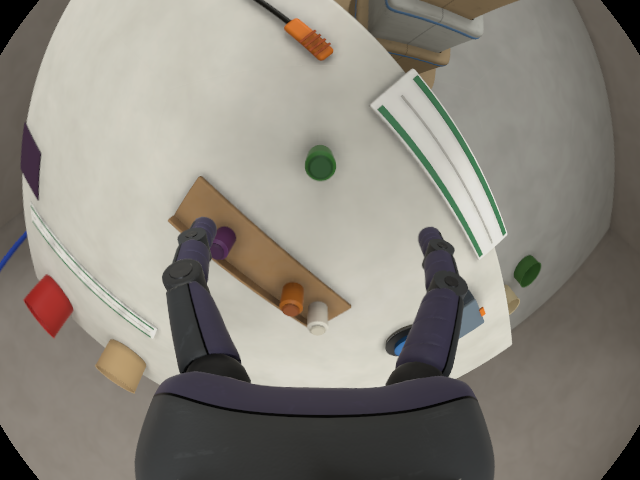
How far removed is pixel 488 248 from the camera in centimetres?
49.2

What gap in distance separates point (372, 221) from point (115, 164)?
657 millimetres

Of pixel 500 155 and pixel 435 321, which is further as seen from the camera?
pixel 500 155

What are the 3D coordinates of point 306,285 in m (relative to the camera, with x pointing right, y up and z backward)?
(-0.033, -0.112, -0.539)

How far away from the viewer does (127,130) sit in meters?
0.335

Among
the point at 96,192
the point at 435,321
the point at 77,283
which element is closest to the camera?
the point at 435,321

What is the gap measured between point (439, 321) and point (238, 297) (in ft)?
1.973

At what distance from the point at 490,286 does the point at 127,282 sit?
1.265 m

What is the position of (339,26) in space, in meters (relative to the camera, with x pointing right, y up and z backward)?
(0.034, 0.378, -0.264)

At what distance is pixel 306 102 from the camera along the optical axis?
343mm

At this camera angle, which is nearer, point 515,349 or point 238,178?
point 238,178

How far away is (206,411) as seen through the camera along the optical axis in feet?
0.097

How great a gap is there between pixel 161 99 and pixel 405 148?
51.3cm

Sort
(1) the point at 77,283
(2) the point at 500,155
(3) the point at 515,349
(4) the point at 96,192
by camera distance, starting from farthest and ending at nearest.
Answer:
1. (3) the point at 515,349
2. (2) the point at 500,155
3. (1) the point at 77,283
4. (4) the point at 96,192

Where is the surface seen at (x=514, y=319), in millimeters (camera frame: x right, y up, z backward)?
(2624, -1073, -2054)

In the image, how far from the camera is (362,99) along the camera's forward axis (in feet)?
1.113

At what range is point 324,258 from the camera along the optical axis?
515 mm

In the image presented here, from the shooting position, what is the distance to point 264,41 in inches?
10.90

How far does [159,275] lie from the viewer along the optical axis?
0.552m

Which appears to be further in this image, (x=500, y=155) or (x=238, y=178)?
(x=500, y=155)

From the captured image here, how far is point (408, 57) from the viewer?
1.692 feet

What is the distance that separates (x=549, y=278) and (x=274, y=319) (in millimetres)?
3229

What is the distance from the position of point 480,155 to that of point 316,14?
4.352 feet
